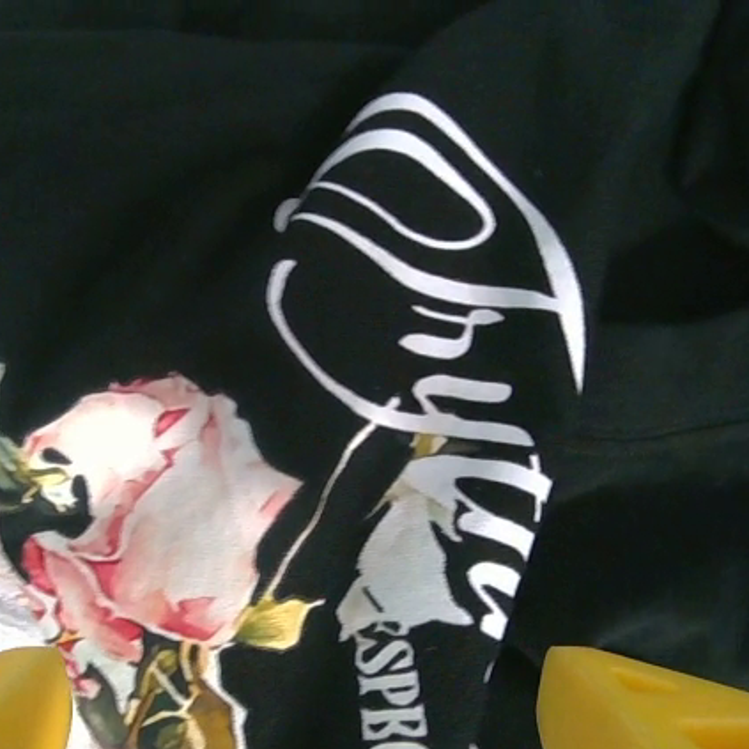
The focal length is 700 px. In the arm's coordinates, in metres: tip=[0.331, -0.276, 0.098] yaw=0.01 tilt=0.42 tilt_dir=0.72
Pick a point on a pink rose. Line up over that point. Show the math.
Pink rose: at (185, 494)
Where the gripper would land: (235, 579)
Offset right in the picture ≈ -0.008 m
Offset up in the picture ≈ 0.014 m
Picture right, in the arm's axes = (cos(yaw), sin(yaw)) = (cos(0.01), sin(0.01)) = (1.000, 0.010)
Picture up, in the arm's axes = (-sin(yaw), cos(yaw)) = (-0.010, 1.000)
Move = offset right * picture right + offset up * picture up = -0.008 * (1.000, 0.010) + 0.014 * (-0.010, 1.000) = (-0.008, 0.014) m
Goal = tip + move = (0.331, -0.276) + (-0.008, 0.014) = (0.323, -0.262) m
Distance to move = sqrt((-0.008)^2 + 0.014^2) = 0.016 m
Lined up before the move (within 0.02 m)? 0.016 < 0.02, so yes
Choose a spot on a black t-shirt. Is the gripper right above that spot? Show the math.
Black t-shirt: at (333, 275)
Where the gripper would land: (235, 579)
Offset right in the picture ≈ 0.024 m
Offset up in the picture ≈ 0.056 m
Picture right, in the arm's axes = (cos(yaw), sin(yaw)) = (cos(0.01), sin(0.01)) = (1.000, 0.010)
Picture up, in the arm's axes = (-sin(yaw), cos(yaw)) = (-0.010, 1.000)
Move = offset right * picture right + offset up * picture up = 0.024 * (1.000, 0.010) + 0.056 * (-0.010, 1.000) = (0.023, 0.056) m
Goal = tip + move = (0.331, -0.276) + (0.023, 0.056) = (0.354, -0.220) m
Distance to move = sqrt(0.023^2 + 0.056^2) = 0.061 m
Lined up (within 0.02 m)? 0.061 >= 0.02, so no
